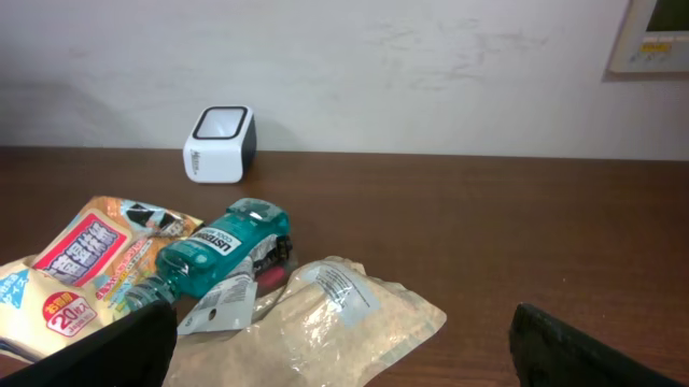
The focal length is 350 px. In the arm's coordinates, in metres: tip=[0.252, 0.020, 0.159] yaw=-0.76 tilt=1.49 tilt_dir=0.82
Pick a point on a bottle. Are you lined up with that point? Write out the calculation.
Bottle: at (197, 259)
Spot straight below the gripper: below the picture
Offset right in the picture: about -0.140 m
Offset up in the picture: about 0.185 m
Picture right, in the arm's axes = (cos(yaw), sin(yaw)) = (cos(-0.76), sin(-0.76)) = (0.725, -0.689)
Picture up, in the arm's axes = (-sin(yaw), cos(yaw)) = (0.689, 0.725)
Move = offset right * picture right + offset up * picture up = -0.140 * (0.725, -0.689) + 0.185 * (0.689, 0.725) = (0.026, 0.231) m
New position = tip + move = (0.252, 0.020) + (0.026, 0.231) = (0.278, 0.251) m
Distance to move = sqrt(0.026^2 + 0.231^2) = 0.232 m
Lined up (within 0.02 m)? 0.232 >= 0.02, so no
